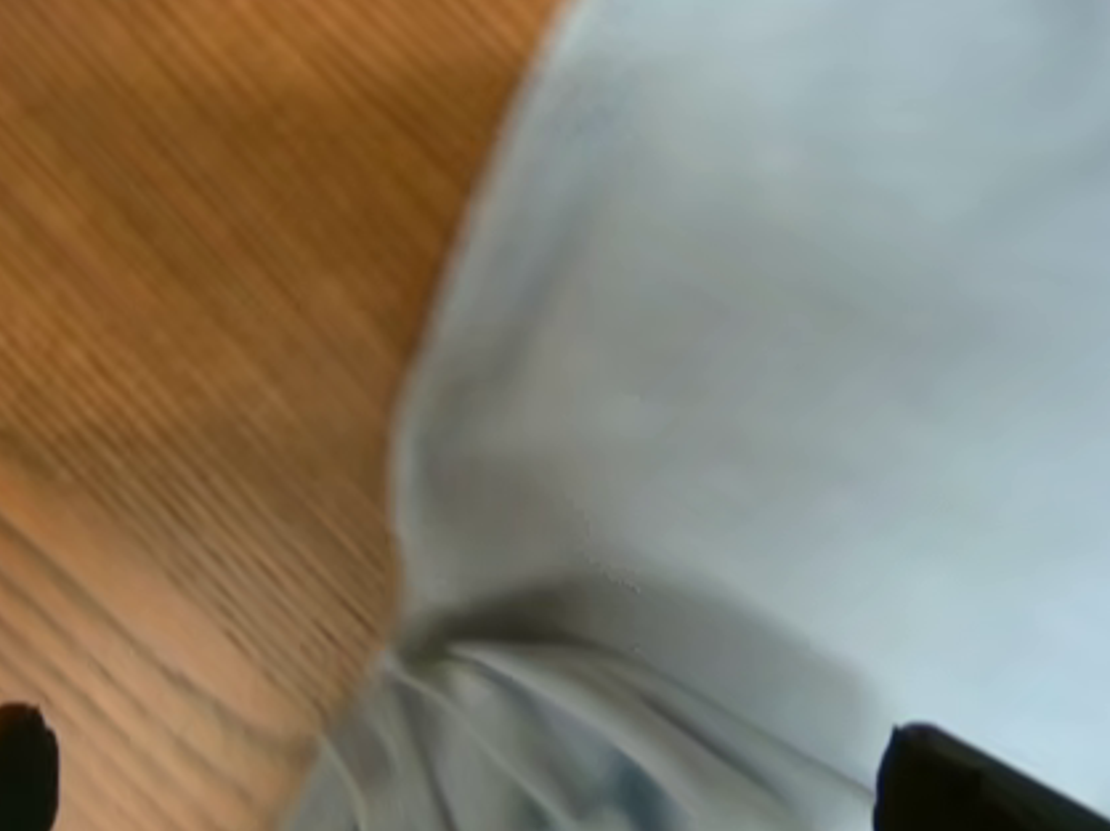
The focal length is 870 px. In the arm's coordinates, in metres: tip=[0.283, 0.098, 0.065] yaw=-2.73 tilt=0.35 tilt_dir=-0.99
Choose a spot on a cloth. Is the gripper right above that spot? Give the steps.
Cloth: pixel (856, 444)
Spot straight below the gripper: (492, 582)
Gap right in the image ≈ 0.068 m
Gap up in the image ≈ 0.028 m
Image right, in the arm's axes = (cos(yaw), sin(yaw)) = (cos(-2.73), sin(-2.73)) = (-0.916, -0.400)
Image up, in the arm's axes = (-sin(yaw), cos(yaw)) = (0.400, -0.916)
Move = gap right * image right + gap up * image up = 0.068 * (-0.916, -0.400) + 0.028 * (0.400, -0.916) = (-0.051, -0.053) m
Goal = tip + move = (0.283, 0.098) + (-0.051, -0.053) = (0.232, 0.045) m
Distance to move = sqrt((-0.051)^2 + (-0.053)^2) = 0.074 m
Lined up (within 0.02 m)? 0.074 >= 0.02, so no
